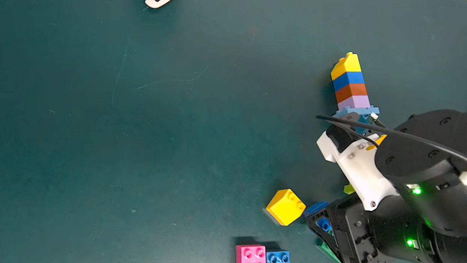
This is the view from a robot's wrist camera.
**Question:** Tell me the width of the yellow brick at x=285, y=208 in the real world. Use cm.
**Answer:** 3.8 cm

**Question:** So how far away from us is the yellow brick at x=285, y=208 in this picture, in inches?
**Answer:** 12.3 in

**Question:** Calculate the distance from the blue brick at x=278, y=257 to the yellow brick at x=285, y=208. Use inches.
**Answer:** 2.3 in

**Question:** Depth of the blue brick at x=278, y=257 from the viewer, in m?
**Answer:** 0.310 m

